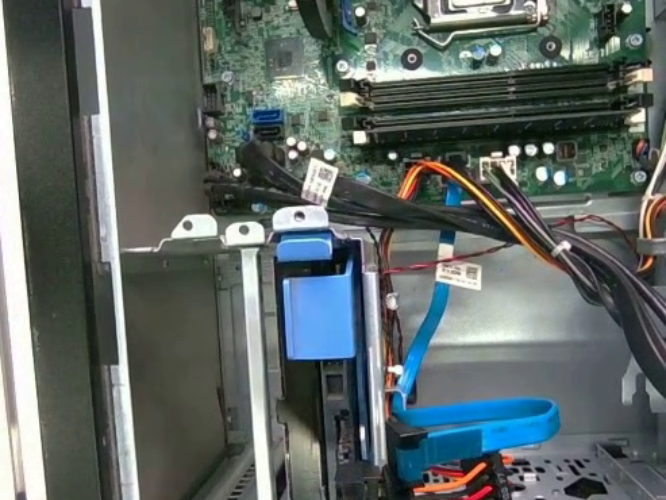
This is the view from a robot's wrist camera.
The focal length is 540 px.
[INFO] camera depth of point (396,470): 6 inches
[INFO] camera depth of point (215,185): 11 inches
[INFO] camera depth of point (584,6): 12 inches
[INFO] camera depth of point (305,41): 12 inches
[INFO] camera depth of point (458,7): 12 inches
